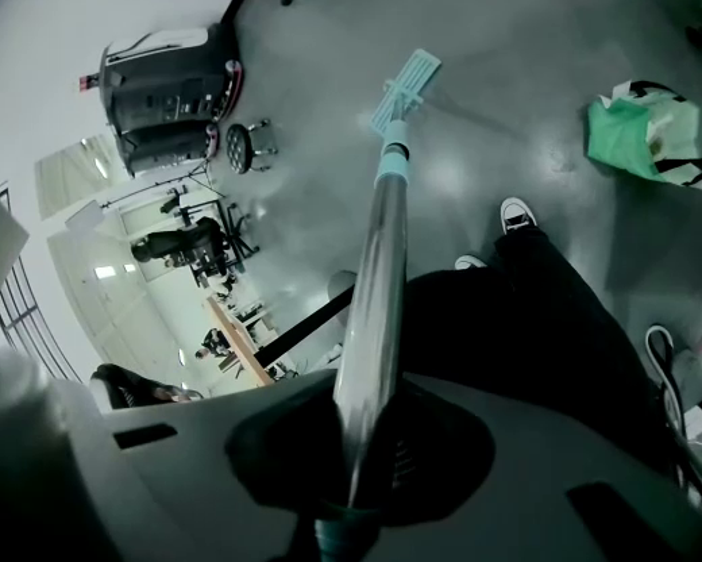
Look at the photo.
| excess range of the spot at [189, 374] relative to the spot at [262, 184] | 3.6m |
